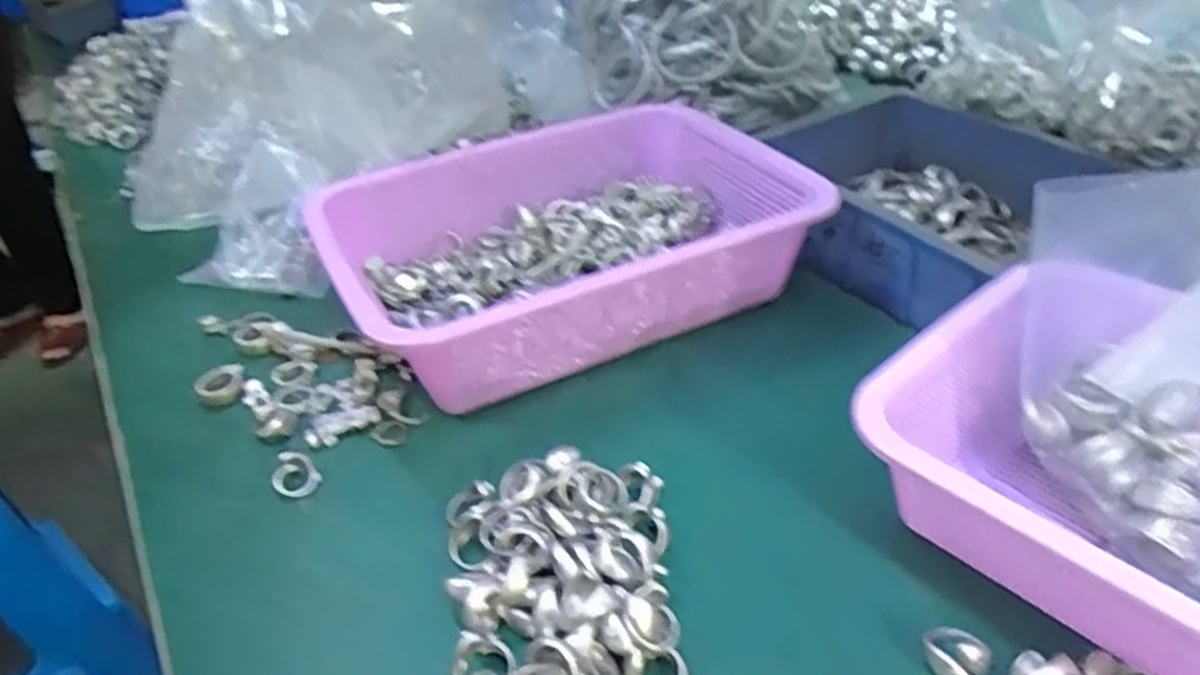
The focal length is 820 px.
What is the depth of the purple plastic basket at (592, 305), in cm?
57.0
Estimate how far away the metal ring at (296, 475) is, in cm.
44.0
